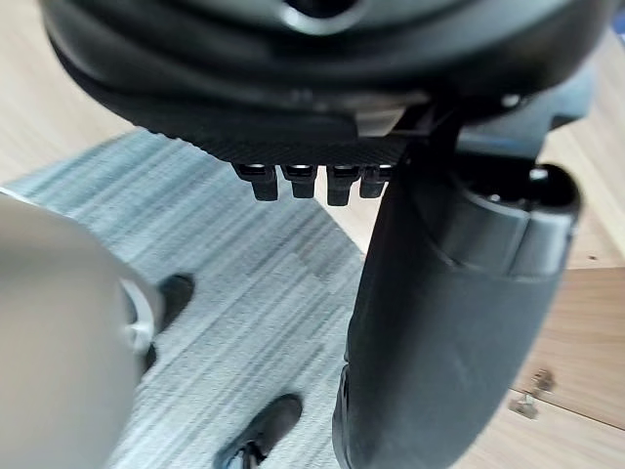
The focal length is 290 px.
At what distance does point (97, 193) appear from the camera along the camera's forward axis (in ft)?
1.726

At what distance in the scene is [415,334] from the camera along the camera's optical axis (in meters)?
0.051

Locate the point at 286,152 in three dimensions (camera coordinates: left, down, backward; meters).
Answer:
(0.010, -0.025, -0.076)

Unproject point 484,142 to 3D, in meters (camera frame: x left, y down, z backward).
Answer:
(-0.025, -0.017, -0.046)

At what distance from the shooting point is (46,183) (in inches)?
19.84

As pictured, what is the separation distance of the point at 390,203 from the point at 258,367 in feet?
1.941

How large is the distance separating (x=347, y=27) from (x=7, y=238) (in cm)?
20.1

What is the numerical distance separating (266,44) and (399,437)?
2.97 inches

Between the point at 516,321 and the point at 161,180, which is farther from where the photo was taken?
the point at 161,180

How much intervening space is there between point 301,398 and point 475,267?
0.628 metres

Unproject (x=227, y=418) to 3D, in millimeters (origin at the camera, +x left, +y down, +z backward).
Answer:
(185, 320, -548)

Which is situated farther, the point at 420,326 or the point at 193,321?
the point at 193,321

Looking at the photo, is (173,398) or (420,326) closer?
(420,326)

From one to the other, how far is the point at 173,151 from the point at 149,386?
0.438 metres

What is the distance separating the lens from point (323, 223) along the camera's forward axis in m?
0.645

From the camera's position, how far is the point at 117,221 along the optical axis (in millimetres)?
531

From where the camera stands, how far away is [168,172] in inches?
22.18

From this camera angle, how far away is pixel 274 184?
5.53 inches

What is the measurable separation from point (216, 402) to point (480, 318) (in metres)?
0.614

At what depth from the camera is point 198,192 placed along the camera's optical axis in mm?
576

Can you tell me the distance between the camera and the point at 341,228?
656mm
